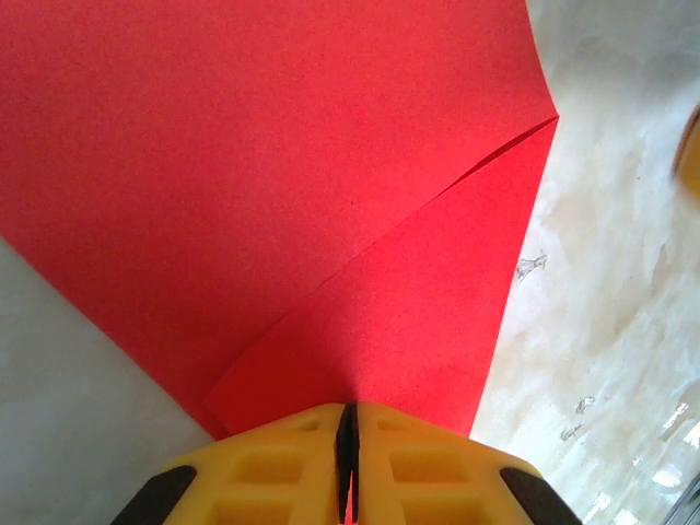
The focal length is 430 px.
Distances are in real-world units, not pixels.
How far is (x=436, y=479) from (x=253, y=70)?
7.2cm

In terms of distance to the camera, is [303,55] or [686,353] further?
[686,353]

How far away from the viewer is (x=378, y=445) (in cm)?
7.1

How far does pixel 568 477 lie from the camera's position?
158mm

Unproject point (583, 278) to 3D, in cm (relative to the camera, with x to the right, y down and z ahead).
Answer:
(7.1, 0.4, 12.6)

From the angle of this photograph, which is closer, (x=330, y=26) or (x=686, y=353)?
(x=330, y=26)

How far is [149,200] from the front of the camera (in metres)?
0.062

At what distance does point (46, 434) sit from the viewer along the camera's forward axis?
0.064m

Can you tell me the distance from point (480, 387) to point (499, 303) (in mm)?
24

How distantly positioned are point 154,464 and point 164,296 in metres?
0.031

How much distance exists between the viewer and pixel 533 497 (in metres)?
0.057

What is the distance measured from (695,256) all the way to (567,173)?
0.312 feet

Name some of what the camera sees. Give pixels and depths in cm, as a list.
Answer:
- red sheet [272,164]: 7.0 cm

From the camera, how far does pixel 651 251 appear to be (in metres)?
0.143

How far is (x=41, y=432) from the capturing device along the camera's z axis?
6.3cm

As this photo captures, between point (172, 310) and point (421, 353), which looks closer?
point (172, 310)

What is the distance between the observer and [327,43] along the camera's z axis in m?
0.069

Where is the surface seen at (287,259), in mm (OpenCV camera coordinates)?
(-10, -1, 76)
